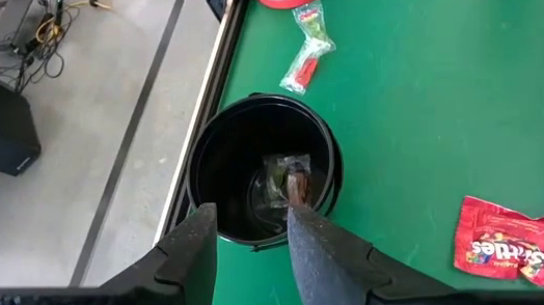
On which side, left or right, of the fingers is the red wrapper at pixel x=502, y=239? right
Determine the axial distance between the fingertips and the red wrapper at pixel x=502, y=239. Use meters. 0.152 meters
